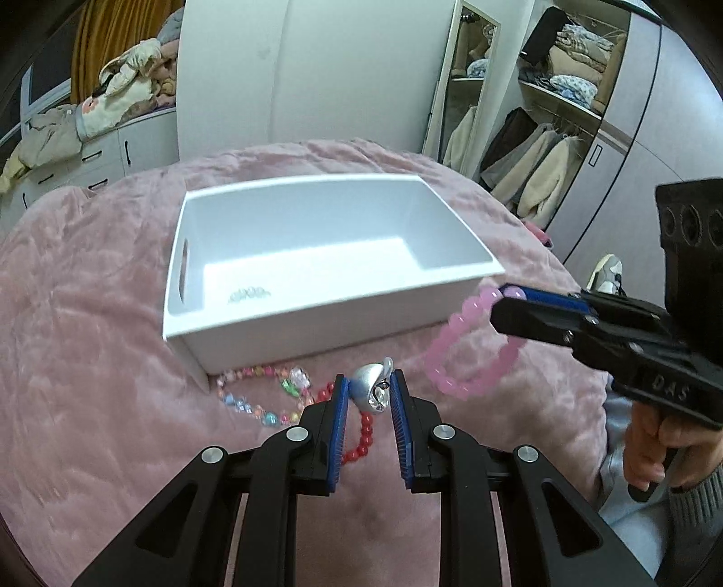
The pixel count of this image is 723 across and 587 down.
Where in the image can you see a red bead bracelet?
(362, 440)

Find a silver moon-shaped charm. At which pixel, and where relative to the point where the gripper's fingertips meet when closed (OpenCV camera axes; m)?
(368,389), offset (0.002, -0.001, -0.012)

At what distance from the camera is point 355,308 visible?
21.5 cm

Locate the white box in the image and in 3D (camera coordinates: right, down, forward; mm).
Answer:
[316,316], at (-35, 4, 204)

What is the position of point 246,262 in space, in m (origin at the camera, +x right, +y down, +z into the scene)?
(-0.146, -0.061, 0.318)

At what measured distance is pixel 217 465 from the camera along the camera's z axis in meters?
0.061

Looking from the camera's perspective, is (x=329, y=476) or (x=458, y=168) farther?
(x=458, y=168)

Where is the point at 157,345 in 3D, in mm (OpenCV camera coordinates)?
(-203, 33, 217)

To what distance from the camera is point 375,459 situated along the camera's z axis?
0.209 meters

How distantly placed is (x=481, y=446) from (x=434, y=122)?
1.577 meters

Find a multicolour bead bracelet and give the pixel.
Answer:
(265,398)

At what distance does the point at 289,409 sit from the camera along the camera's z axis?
222mm

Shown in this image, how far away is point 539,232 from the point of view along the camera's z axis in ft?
4.356

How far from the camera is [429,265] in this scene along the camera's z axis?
0.355 metres

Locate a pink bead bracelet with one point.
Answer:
(470,357)

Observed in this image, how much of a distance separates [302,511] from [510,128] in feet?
6.790

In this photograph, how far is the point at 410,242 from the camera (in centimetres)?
38.5

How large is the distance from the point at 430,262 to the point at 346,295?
0.199 meters

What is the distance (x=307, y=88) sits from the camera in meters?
0.858

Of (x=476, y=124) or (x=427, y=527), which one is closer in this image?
(x=427, y=527)

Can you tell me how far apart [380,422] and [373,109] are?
4.444 feet

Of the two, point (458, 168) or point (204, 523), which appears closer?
point (204, 523)
